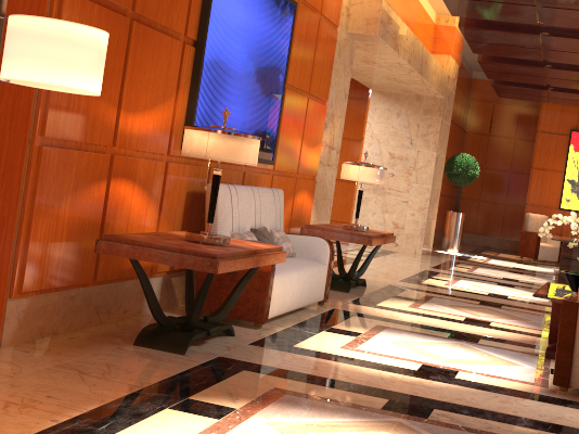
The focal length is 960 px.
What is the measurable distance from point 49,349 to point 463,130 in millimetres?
18979

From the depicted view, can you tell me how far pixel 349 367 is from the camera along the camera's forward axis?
5713 millimetres

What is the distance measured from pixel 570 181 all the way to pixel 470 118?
363 cm

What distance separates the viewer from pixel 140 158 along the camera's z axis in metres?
6.02

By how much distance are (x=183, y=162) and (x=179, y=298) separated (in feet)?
3.49

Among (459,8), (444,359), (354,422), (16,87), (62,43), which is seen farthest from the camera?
(459,8)

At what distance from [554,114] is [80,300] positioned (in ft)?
54.6

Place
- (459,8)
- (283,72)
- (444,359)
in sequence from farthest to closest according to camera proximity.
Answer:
(459,8)
(283,72)
(444,359)

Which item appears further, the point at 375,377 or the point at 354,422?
the point at 375,377

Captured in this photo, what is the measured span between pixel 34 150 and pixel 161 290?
2.12 meters

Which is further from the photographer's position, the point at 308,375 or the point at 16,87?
the point at 308,375

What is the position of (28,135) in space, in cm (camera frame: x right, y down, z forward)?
(-131, -41, 485)

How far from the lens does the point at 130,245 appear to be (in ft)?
17.2

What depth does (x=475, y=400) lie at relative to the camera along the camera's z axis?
527cm

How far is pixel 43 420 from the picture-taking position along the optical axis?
12.4 feet

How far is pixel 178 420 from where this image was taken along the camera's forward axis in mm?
4050

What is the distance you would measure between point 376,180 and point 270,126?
166 centimetres

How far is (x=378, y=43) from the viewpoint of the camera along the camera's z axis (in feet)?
36.9

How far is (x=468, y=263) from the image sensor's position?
642 inches

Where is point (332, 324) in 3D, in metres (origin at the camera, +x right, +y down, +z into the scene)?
(0.32, 0.81, 7.26)

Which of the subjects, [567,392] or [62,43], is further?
[567,392]

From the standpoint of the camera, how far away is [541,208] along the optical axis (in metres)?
20.6

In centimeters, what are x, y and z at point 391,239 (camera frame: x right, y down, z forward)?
(108, 23, 1013)
